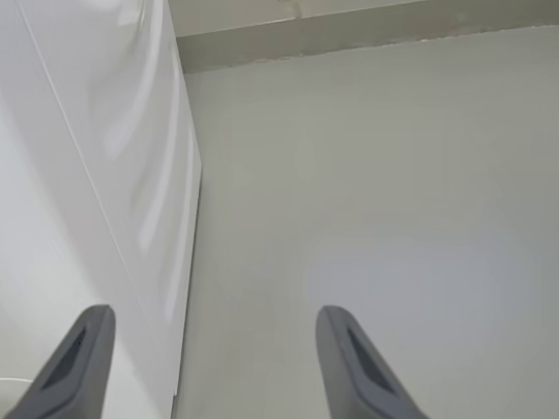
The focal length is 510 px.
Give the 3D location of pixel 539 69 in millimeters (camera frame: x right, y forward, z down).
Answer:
(376, 819, -203)

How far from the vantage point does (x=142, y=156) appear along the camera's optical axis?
0.417 m

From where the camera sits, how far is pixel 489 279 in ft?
1.813

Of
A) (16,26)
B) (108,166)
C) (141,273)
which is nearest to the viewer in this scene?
(16,26)

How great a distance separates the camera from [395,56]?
89.7 centimetres

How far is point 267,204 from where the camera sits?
0.662m

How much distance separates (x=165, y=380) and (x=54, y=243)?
0.692ft

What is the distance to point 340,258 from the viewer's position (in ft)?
1.934

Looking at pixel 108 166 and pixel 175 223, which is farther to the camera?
pixel 175 223

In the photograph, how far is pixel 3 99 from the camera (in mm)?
209

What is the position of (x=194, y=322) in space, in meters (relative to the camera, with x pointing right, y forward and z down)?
(-0.091, 0.537, 0.121)

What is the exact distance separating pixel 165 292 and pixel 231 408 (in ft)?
0.410

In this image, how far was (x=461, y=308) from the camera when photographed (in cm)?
52.9

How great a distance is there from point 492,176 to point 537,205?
0.063 meters

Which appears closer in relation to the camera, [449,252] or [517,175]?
[449,252]

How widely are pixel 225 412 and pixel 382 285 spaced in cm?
21.1

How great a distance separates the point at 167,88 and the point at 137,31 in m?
0.106

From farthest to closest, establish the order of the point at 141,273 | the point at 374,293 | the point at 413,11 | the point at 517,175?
the point at 413,11
the point at 517,175
the point at 374,293
the point at 141,273

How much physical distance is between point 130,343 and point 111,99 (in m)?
0.174

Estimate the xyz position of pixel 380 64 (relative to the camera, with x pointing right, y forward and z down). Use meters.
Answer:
(0.161, 0.882, -0.236)

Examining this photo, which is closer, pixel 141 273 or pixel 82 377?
pixel 82 377

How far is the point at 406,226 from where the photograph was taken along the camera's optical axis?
61.4 centimetres

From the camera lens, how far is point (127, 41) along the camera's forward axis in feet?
1.301
